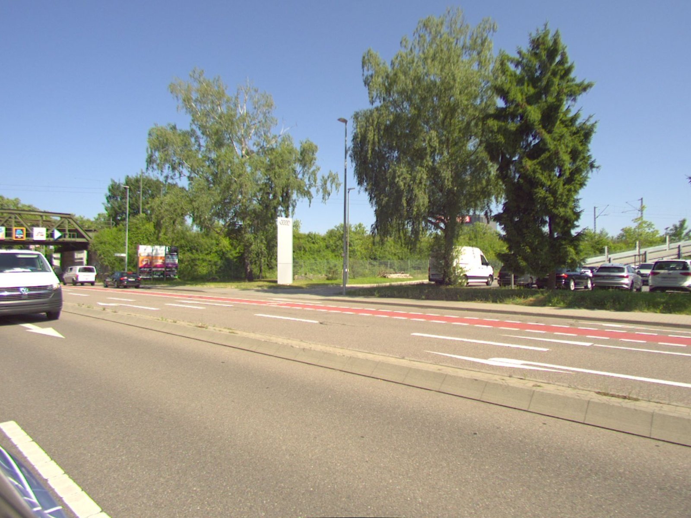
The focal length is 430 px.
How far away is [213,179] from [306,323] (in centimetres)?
2981

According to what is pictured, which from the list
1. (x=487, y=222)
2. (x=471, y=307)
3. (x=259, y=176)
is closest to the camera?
(x=471, y=307)

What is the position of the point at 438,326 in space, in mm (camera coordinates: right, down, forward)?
(2531, 1770, 11603)

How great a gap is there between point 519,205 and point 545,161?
9.23ft

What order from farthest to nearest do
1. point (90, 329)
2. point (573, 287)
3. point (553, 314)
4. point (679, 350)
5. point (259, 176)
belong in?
point (259, 176)
point (573, 287)
point (553, 314)
point (90, 329)
point (679, 350)

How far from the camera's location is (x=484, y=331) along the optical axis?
1029 centimetres

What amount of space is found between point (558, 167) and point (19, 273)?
1903 centimetres

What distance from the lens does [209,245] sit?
5519 cm

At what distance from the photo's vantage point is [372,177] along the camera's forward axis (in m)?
23.1

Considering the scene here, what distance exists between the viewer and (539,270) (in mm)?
18698

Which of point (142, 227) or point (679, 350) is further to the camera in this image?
point (142, 227)

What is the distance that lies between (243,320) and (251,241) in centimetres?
2635

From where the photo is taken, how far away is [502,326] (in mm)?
11747

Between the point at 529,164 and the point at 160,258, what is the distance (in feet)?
133

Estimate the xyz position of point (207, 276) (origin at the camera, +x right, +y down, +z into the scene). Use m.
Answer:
(-14.49, 1.82, 45.89)

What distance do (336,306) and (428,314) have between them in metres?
5.29

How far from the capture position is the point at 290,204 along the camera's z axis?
4287cm

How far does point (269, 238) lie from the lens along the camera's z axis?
4024 centimetres

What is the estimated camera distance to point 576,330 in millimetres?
11279

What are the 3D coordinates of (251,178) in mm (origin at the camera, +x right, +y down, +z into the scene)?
(-7743, -6455, 35821)

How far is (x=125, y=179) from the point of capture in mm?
71740

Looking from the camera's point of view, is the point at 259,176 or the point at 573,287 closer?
the point at 573,287

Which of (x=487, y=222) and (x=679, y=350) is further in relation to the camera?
(x=487, y=222)
